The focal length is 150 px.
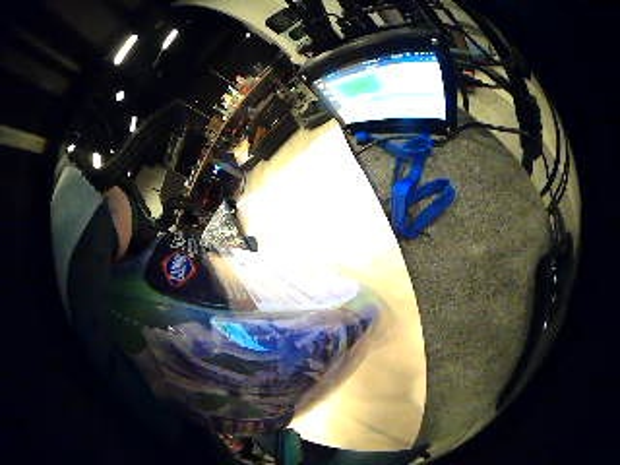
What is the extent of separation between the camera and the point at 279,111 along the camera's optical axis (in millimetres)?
1332

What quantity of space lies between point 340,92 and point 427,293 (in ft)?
0.601

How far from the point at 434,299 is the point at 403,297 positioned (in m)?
0.023

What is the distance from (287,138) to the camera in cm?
142.7

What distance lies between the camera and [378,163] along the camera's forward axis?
0.133 meters

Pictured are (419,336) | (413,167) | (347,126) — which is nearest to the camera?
(419,336)

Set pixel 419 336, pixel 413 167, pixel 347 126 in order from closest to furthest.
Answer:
pixel 419 336, pixel 413 167, pixel 347 126

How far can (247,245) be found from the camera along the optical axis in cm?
22.9

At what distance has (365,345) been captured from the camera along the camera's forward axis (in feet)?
0.304

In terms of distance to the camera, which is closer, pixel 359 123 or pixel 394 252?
pixel 394 252

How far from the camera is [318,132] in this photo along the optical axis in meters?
1.121

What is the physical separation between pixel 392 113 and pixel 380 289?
155 millimetres

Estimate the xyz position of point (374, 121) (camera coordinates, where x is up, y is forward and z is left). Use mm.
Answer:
(107, 124, -62)

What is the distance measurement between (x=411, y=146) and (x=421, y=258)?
0.310 feet

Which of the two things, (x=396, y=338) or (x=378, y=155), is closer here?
(x=396, y=338)

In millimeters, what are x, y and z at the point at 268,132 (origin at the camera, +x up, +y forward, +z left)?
(982, 1365, 498)

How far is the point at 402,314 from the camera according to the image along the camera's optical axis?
8.4 cm

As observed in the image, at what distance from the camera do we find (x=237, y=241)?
0.233m

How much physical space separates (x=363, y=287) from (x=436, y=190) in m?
0.097

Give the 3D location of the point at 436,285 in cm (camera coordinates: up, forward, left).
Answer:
(-4.3, 7.8, -8.6)

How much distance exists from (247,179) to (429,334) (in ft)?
7.315

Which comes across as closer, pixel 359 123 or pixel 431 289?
pixel 431 289

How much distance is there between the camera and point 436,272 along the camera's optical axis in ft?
0.264
